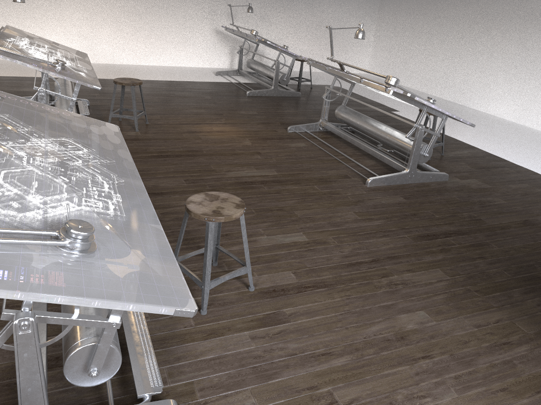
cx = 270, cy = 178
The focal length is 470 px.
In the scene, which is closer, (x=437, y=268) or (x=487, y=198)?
(x=437, y=268)

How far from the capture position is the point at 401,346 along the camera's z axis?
234cm

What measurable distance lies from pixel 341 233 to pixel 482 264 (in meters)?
0.97

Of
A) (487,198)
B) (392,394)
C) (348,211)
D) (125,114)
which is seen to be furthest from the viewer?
(125,114)

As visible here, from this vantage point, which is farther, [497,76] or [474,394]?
[497,76]

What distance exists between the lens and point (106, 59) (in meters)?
8.96

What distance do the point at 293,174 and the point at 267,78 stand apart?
4.77m

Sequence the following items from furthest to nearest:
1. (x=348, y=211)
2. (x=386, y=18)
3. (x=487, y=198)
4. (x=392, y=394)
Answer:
(x=386, y=18) → (x=487, y=198) → (x=348, y=211) → (x=392, y=394)

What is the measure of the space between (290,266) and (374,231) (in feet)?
2.90

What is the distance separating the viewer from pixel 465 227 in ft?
12.2

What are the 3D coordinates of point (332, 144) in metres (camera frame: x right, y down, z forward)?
(0.72, -0.40, 5.49)

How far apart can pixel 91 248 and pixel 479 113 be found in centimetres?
804

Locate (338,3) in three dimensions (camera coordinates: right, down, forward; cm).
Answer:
(152, -389, 1043)

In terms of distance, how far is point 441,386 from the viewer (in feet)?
6.93

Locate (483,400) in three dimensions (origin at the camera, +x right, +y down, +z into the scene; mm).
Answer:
(937, 981, 2061)

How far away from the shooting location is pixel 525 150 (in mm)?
6180

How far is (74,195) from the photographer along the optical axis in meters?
1.88

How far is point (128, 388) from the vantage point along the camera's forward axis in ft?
6.31

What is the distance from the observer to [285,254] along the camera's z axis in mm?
3046

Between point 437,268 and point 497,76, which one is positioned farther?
point 497,76

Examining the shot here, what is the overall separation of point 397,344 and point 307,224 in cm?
128

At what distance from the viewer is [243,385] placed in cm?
200

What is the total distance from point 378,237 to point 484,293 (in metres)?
0.81
